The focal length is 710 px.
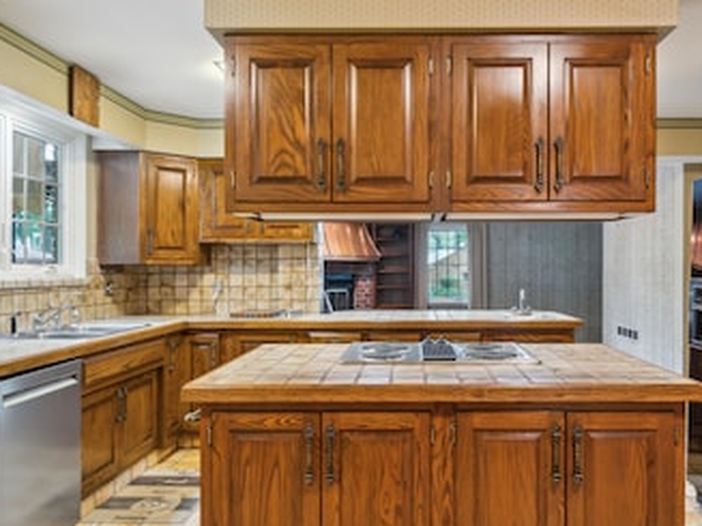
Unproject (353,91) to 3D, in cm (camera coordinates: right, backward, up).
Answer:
(1, -260, 63)

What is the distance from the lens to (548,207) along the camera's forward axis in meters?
2.55

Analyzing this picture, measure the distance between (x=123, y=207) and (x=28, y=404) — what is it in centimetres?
221

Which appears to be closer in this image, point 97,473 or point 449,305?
point 97,473

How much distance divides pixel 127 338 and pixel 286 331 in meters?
1.16

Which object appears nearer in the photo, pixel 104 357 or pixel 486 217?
pixel 486 217

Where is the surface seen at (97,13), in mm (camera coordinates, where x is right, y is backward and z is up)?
(-1133, -3305, 1128)

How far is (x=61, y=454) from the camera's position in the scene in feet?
10.8

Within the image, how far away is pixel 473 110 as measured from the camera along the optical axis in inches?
101

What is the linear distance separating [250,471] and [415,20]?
1626 mm

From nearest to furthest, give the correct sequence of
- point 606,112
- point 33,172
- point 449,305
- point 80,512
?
point 606,112 → point 80,512 → point 33,172 → point 449,305

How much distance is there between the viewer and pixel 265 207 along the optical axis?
105 inches

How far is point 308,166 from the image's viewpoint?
263cm

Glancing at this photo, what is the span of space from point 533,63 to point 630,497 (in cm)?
152

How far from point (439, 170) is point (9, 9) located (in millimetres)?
2112

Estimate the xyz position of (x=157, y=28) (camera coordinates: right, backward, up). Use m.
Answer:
(-0.92, -3.49, 1.13)

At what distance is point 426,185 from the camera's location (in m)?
2.58

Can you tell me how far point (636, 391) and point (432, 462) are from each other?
2.17ft

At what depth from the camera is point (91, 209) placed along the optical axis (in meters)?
4.95

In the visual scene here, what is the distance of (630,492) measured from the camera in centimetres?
212

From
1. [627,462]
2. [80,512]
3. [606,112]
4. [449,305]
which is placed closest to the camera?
[627,462]

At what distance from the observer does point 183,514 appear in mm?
3714

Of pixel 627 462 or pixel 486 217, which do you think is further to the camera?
pixel 486 217
